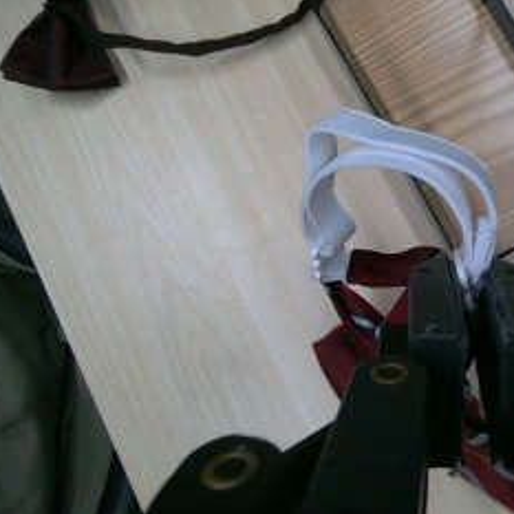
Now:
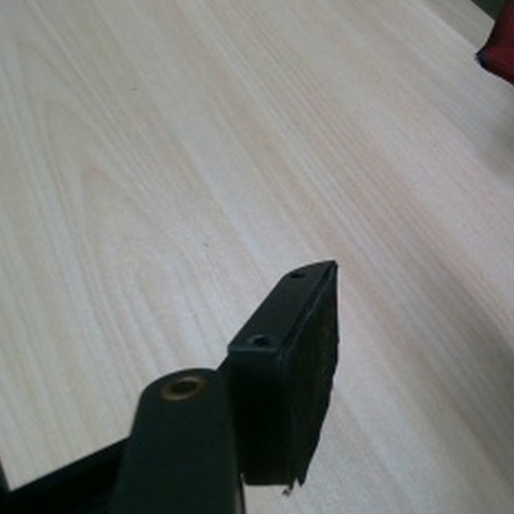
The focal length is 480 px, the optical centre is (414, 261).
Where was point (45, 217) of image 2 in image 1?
[136, 303]
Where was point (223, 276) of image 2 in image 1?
[253, 368]
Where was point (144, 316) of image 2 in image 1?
[203, 383]
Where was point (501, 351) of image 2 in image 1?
hidden
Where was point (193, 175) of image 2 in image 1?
[237, 297]
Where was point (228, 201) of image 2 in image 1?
[259, 321]
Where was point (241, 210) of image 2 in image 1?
[267, 329]
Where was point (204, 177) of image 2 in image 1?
[244, 301]
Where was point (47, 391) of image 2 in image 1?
[142, 417]
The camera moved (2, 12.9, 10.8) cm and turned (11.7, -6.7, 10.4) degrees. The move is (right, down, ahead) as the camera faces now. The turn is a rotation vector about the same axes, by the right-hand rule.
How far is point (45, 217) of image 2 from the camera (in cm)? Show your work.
Same point in image 1: (136, 303)
Lens distortion: too large to triangulate
Depth ≈ 18.3 cm
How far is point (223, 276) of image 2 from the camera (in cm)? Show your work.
Same point in image 1: (253, 368)
Lens distortion: small
Without the rotation = (253, 368) rotated by (-11.7, 6.7, -10.4) degrees = (335, 496)
Shift in y = 496 − 276 = 220 px
Pixels from centre = 496 − 261 = 235 px
Depth = (focal length × move down − pixels from centre × move ahead) ÷ shift = (480 × 12.9 − 235 × 10.8) ÷ 220 = (6192 − 2538) ÷ 220 = 3654 ÷ 220 = 16.6 cm
